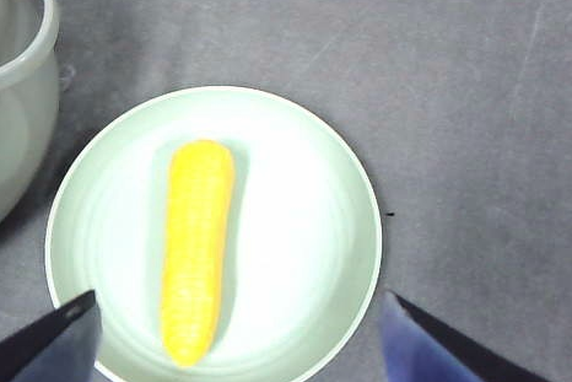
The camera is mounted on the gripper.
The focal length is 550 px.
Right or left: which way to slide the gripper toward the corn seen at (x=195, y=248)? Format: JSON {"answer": "left"}
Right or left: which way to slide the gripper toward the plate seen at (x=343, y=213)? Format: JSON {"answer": "right"}
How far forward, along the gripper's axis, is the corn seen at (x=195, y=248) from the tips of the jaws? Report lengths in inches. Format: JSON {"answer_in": 6.5}
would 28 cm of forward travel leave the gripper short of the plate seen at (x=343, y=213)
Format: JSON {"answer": false}
